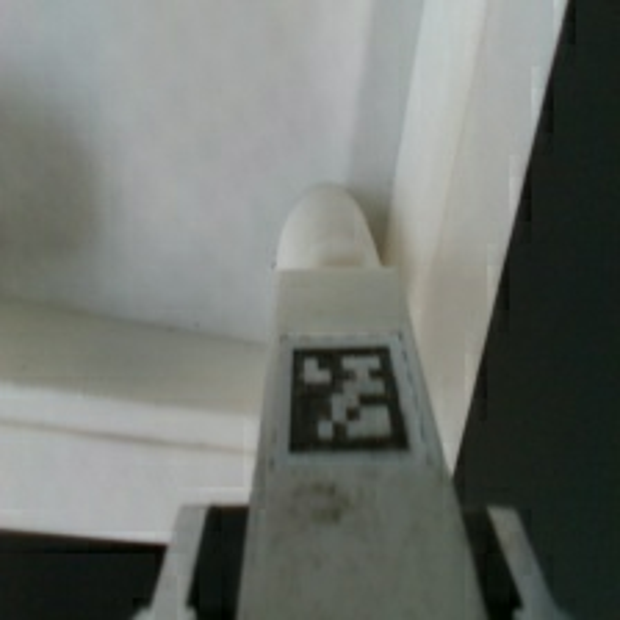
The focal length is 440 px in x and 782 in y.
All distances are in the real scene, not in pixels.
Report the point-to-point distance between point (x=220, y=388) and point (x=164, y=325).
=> Around 26 millimetres
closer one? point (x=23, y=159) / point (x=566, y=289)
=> Point (x=23, y=159)
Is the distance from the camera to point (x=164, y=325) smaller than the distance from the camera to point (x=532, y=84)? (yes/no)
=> No
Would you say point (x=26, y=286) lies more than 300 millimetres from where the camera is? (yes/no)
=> No
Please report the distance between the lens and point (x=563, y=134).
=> Around 148 millimetres
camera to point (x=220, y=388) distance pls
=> Around 133 millimetres
